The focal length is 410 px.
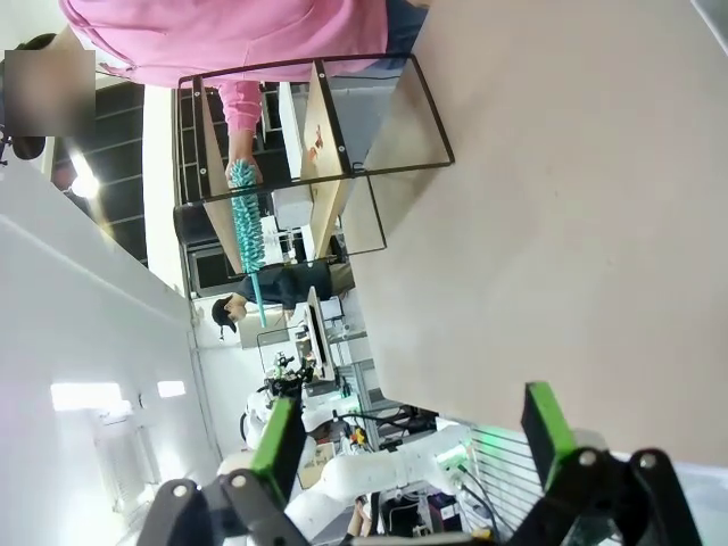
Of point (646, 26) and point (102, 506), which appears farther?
point (102, 506)

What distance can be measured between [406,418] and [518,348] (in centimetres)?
263.9

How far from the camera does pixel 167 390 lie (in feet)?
13.093

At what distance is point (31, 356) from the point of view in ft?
5.716

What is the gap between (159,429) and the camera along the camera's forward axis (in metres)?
3.449

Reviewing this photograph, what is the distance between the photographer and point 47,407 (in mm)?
1776

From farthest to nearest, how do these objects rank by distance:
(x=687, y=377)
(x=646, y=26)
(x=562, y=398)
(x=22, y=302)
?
(x=22, y=302) > (x=562, y=398) > (x=687, y=377) > (x=646, y=26)

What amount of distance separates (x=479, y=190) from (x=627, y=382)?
0.963 feet

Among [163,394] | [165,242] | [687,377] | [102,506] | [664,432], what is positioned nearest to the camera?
[687,377]

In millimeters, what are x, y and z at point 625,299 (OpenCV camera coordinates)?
(221, 15, 298)

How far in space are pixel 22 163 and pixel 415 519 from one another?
353.8 centimetres

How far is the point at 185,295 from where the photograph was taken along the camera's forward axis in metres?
5.080

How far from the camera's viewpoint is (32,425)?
157.8cm

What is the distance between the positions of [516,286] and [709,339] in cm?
25.6

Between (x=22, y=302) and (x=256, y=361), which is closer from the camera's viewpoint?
(x=22, y=302)

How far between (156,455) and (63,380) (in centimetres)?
148.8

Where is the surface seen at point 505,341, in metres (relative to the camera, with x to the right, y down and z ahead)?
(0.182, 0.078, 0.503)

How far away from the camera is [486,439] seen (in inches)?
35.37

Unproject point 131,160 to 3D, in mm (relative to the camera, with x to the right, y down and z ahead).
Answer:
(-3200, -1657, 4815)

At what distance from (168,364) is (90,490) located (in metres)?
2.360

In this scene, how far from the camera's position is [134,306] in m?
3.563

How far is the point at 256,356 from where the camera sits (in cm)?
529.4

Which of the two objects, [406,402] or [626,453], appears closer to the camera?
[626,453]
